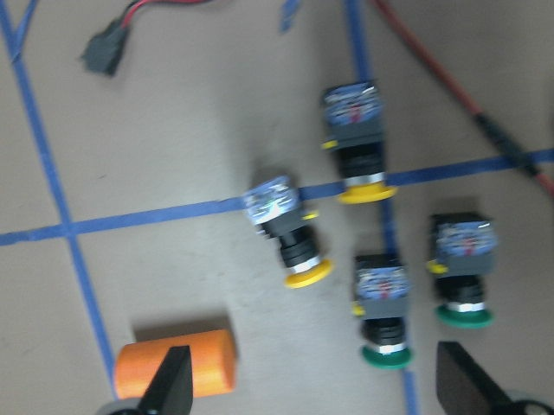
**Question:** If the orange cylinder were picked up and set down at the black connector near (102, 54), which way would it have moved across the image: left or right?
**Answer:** Left

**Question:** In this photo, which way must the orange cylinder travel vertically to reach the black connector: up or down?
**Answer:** Up

